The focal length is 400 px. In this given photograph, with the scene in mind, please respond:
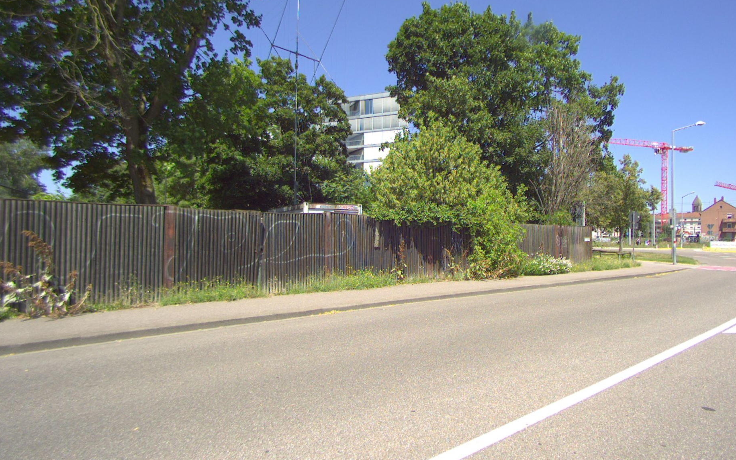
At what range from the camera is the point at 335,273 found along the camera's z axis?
1100 cm

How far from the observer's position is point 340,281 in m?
11.0

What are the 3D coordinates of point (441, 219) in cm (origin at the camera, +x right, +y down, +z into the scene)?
(255, -37, 1357)

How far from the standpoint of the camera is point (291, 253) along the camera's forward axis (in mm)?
10474

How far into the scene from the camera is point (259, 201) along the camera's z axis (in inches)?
1235

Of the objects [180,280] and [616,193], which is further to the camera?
[616,193]

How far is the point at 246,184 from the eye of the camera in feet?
96.0

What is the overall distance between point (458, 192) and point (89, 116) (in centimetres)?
1422

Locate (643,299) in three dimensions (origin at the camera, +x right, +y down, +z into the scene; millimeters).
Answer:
(6719, 1630, 9489)

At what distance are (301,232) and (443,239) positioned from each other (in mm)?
5476

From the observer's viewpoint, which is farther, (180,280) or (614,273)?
(614,273)

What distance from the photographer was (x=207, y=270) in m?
9.28

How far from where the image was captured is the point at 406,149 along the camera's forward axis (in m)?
18.0

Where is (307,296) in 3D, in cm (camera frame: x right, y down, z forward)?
(-141, 149, 934)

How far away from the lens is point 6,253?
7319 mm

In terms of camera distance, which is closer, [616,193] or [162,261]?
[162,261]

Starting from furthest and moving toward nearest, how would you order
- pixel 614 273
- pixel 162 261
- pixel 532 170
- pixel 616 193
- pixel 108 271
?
1. pixel 616 193
2. pixel 532 170
3. pixel 614 273
4. pixel 162 261
5. pixel 108 271

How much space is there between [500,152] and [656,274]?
9.41 meters

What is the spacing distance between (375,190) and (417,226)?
756 cm

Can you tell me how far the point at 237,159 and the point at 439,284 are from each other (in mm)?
20000

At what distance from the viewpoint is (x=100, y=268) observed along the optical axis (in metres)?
8.13

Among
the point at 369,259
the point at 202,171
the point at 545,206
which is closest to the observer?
the point at 369,259

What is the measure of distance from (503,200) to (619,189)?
24.2m
